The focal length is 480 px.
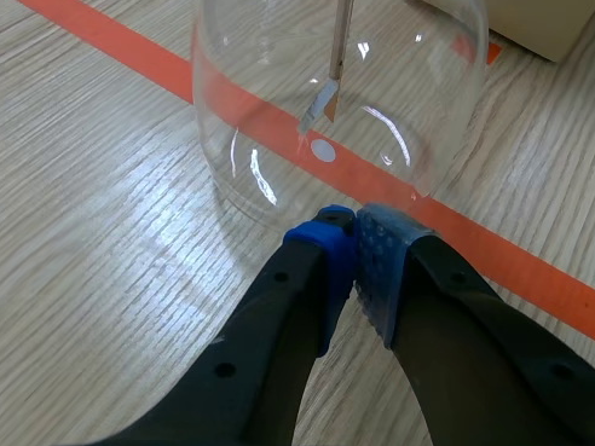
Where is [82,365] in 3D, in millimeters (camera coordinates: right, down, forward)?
(-67, 44, 151)

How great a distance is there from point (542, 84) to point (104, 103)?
21.2 centimetres

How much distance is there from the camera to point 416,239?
0.102 m

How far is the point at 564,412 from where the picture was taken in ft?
0.190

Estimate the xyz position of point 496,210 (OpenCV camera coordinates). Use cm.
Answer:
(8.2, -0.5, 19.1)

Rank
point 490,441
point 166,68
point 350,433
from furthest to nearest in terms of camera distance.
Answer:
point 166,68, point 350,433, point 490,441

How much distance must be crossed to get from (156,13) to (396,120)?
0.136 metres

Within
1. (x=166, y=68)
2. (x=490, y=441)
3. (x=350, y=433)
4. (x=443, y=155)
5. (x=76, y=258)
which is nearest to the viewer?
(x=490, y=441)

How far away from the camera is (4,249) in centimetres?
17.0

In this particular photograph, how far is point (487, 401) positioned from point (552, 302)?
116 millimetres

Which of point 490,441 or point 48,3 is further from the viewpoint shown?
point 48,3

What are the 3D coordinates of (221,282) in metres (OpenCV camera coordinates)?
(-0.026, 0.021, 0.169)

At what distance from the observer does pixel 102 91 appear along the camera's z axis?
21.2 centimetres

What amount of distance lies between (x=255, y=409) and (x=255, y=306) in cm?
2.3

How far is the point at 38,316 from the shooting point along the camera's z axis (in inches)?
6.25

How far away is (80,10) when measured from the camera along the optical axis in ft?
0.789

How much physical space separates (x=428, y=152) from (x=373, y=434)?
114 mm

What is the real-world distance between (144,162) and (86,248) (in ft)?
0.137

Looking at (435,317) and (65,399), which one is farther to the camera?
(65,399)

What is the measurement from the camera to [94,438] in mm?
141

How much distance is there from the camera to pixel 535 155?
209 millimetres

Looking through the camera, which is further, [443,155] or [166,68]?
[166,68]

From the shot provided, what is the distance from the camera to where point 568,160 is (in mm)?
209
